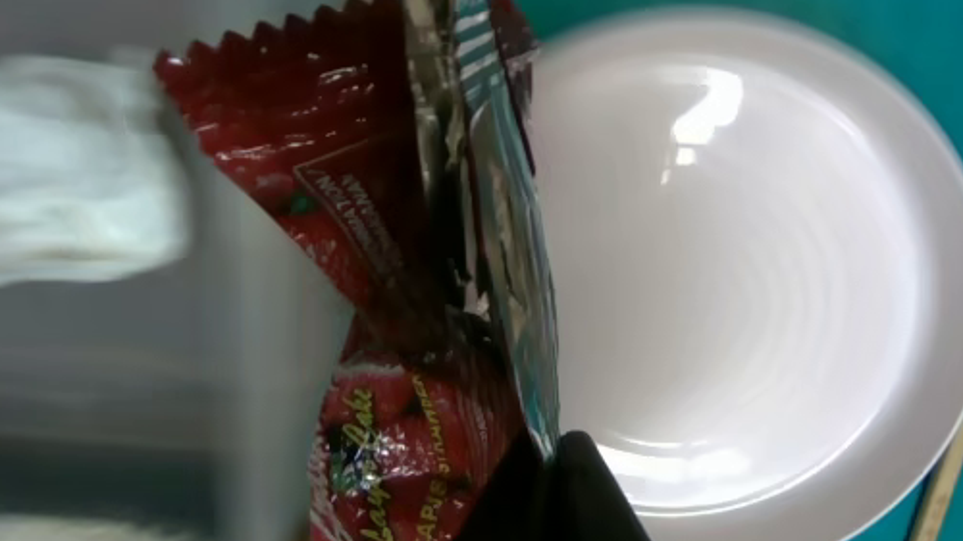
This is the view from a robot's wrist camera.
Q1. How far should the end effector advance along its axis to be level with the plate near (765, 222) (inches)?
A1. 4.5 inches

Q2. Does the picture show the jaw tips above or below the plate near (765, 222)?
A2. below

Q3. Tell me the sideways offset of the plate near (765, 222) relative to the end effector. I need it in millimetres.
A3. right: 70 millimetres

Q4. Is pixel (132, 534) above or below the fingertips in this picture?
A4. below

